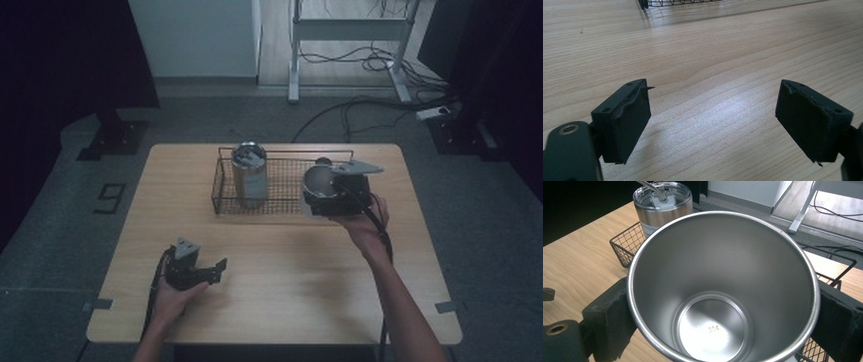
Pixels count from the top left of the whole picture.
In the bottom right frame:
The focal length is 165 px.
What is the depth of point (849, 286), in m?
0.331
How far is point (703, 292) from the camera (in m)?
0.124
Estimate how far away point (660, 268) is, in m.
0.091
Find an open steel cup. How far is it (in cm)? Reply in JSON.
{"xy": [723, 290], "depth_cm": 12.2}
